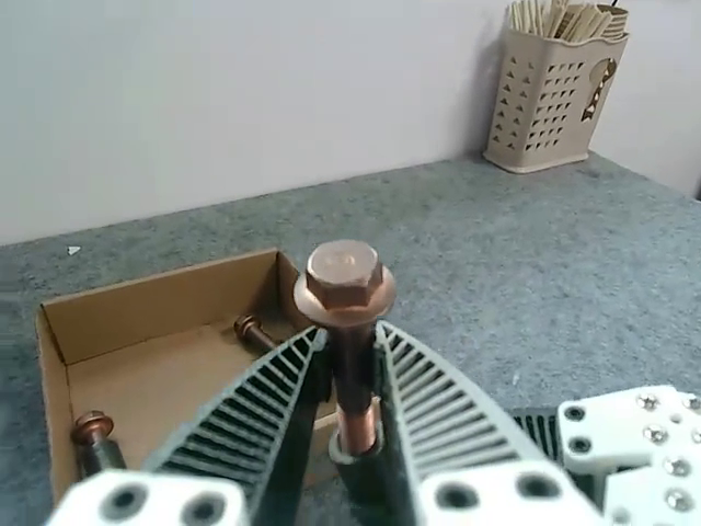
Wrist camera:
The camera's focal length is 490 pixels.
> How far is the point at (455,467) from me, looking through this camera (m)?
around 0.080 m
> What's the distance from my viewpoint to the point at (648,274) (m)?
around 0.465 m
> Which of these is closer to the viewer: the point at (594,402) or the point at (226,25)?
the point at (594,402)
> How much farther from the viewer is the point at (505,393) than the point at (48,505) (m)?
around 0.085 m
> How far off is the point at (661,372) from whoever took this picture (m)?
around 0.360 m
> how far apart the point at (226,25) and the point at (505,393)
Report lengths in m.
around 0.371 m
